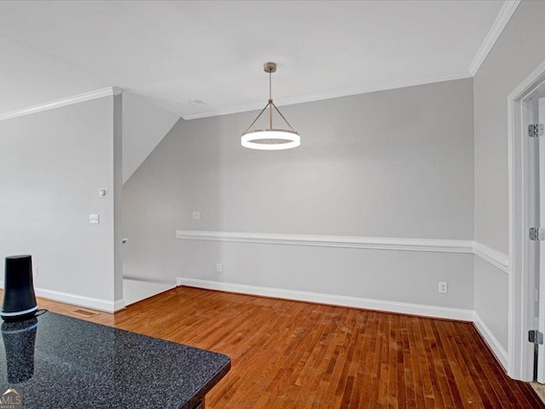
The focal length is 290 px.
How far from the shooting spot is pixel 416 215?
3367 mm

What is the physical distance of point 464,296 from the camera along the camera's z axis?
10.5 ft

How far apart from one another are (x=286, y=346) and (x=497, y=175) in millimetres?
2356

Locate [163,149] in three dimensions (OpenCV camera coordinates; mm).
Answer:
(-1803, -901, 4768)

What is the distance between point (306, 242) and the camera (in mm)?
3841

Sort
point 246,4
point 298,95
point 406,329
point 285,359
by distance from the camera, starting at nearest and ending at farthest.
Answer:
point 246,4 → point 285,359 → point 406,329 → point 298,95

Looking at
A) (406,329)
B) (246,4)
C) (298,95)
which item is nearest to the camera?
(246,4)

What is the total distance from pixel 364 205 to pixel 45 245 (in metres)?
4.35

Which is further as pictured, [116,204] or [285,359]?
[116,204]

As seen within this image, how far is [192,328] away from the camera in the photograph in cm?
309

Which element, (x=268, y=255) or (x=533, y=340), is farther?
(x=268, y=255)

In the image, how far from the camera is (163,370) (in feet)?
2.84

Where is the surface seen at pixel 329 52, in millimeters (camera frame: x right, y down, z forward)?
(526, -1399, 2684)

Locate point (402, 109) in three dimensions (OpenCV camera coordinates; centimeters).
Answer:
(151, -110, 340)

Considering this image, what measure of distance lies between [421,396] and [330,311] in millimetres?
1553

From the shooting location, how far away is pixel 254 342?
280cm

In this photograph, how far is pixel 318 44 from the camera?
8.38 ft

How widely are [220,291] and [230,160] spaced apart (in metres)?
1.95

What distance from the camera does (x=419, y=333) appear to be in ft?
9.64

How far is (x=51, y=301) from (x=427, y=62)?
5408mm

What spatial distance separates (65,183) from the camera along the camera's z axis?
12.6 feet

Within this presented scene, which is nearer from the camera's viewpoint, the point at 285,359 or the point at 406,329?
the point at 285,359

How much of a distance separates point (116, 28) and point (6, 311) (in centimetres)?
215
